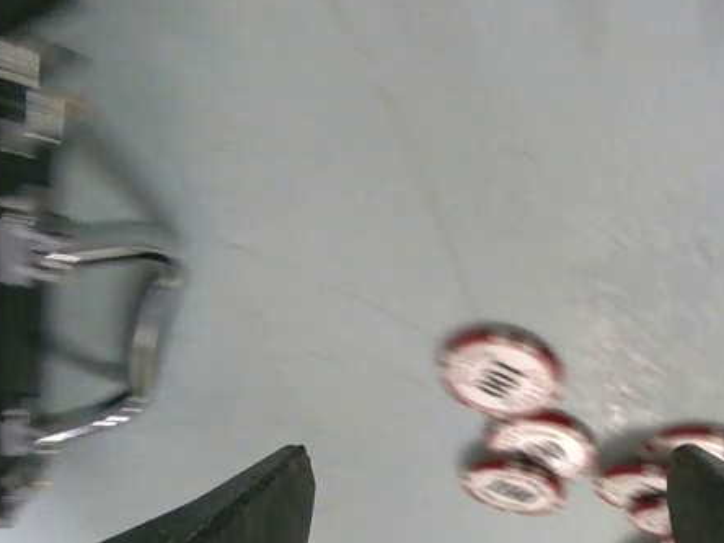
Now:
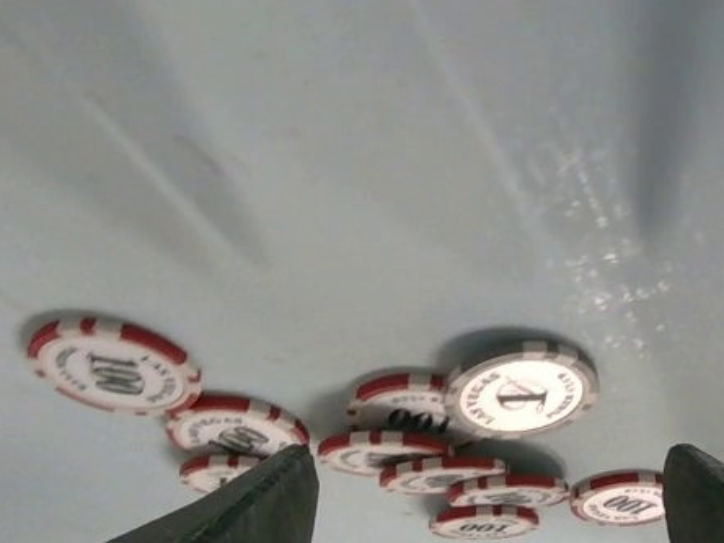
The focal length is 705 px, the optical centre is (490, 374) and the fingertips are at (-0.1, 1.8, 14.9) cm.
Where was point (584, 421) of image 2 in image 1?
out of view
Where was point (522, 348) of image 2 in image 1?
out of view
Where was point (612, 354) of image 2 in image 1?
out of view
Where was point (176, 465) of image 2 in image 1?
[466, 462]
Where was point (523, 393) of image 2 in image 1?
out of view
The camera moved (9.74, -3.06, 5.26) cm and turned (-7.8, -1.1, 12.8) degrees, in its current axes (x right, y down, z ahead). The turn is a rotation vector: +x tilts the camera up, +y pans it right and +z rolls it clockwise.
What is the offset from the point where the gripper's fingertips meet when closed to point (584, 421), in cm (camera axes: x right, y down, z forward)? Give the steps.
Same point in image 1: out of view, so can't triangulate
Depth ~ 20.1 cm
Right of the camera = (x - centre x) * depth / focal length = (584 - 490) * 20.1 / 705 = 2.7 cm
Down from the camera = (y - centre y) * depth / focal length = (421 - 374) * 20.1 / 705 = 1.3 cm
Offset = (right, down, depth) - fingertips = (2.7, 1.3, 20.1) - (-0.1, 1.8, 14.9) = (2.8, -0.5, 5.2) cm
Is that point where the fingertips would close? no
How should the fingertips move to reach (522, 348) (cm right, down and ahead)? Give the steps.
Same point in image 1: out of view, so can't triangulate
Depth ~ 16.7 cm
Right of the camera = (x - centre x) * depth / focal length = (522 - 490) * 16.7 / 705 = 0.8 cm
Down from the camera = (y - centre y) * depth / focal length = (348 - 374) * 16.7 / 705 = -0.6 cm
Offset = (right, down, depth) - fingertips = (0.8, -0.6, 16.7) - (-0.1, 1.8, 14.9) = (0.9, -2.4, 1.8) cm
Is that point where the fingertips would close? no
